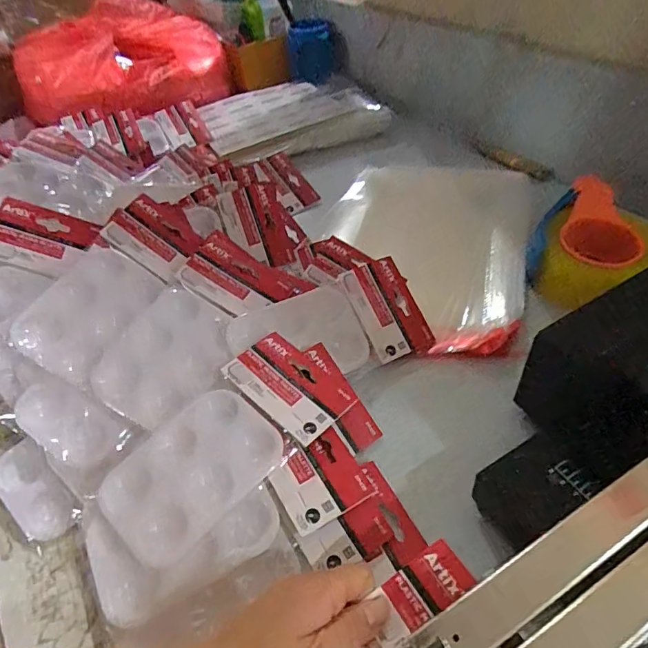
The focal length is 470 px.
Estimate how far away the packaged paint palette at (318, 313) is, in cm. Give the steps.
Endpoints: (235, 353), (406, 282)
Actual size ≈ 17.7 cm
Size in the image = sqrt((406 - 235)^2 + (353 - 282)^2) = 185 px
Depth = focal length * actual size / size in the image = 470 * 17.7 / 185 = 45.0 cm
